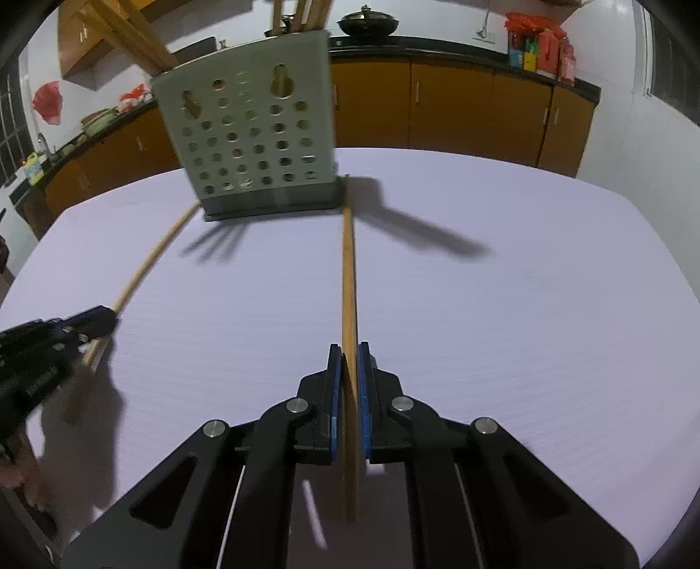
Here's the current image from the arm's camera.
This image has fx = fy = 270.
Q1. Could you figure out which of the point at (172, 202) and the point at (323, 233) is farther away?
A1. point at (172, 202)

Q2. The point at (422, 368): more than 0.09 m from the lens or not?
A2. yes

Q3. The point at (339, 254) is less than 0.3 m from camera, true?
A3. yes

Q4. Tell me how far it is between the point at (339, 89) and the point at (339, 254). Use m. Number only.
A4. 1.218

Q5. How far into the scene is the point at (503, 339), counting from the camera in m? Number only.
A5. 0.135

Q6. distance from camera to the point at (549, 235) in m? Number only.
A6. 0.195

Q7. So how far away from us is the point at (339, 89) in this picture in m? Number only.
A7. 1.019

